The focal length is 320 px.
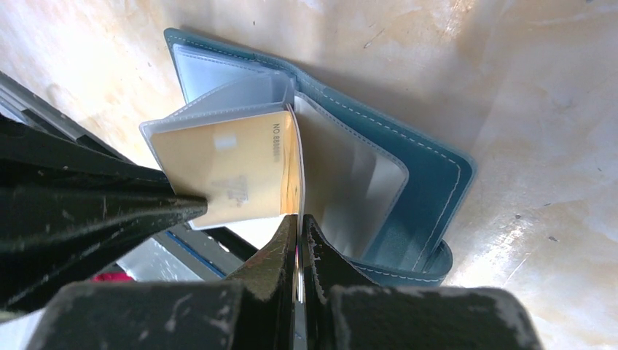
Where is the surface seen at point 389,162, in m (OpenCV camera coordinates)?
(0.030, -0.006, 0.119)

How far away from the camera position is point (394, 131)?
0.117m

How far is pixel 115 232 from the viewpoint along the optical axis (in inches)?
5.06

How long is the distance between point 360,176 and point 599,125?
2.88 inches

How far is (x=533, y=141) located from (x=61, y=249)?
0.546ft

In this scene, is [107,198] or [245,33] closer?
[107,198]

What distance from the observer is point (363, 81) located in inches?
4.59

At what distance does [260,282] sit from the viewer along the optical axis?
74 mm

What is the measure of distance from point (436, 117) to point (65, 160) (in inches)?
4.92

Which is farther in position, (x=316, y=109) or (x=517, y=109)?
(x=316, y=109)

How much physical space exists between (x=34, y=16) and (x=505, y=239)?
1.224 ft

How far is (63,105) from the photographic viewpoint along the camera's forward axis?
359mm

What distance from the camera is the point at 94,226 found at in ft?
0.349

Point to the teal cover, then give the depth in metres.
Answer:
(431,183), 0.119 metres

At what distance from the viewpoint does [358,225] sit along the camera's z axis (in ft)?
0.459

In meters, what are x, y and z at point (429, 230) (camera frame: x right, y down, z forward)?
(0.049, 0.021, 0.127)

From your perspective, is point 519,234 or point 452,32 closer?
point 452,32

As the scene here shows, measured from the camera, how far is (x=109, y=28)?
0.202 meters
